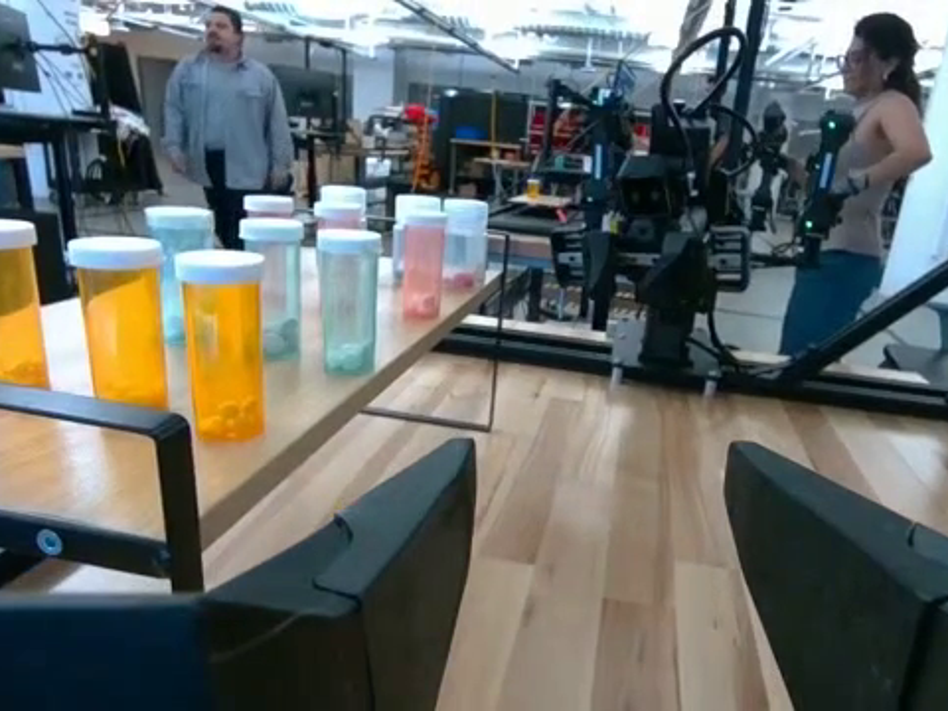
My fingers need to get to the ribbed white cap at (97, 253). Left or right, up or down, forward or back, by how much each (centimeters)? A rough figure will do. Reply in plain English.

16 cm to the left, 2 cm up and 11 cm forward in the gripper frame.

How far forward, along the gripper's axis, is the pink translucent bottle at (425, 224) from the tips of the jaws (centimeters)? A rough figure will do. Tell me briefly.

Around 28 cm forward.

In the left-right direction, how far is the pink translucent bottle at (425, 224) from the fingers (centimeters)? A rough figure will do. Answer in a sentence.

It's 9 cm to the left.

